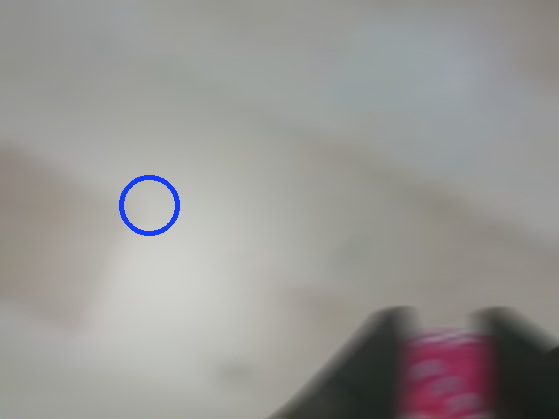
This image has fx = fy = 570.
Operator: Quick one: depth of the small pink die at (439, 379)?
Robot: around 0.090 meters
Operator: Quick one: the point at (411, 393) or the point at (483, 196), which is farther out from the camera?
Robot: the point at (483, 196)
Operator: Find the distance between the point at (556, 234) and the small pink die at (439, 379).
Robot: around 0.091 meters
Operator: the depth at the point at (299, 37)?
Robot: around 0.178 meters
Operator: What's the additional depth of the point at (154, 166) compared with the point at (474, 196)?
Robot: around 0.025 meters
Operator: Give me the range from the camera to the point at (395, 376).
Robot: around 0.074 meters
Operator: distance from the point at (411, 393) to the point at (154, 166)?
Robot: around 0.124 meters
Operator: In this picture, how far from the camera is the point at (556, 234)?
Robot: around 0.158 meters
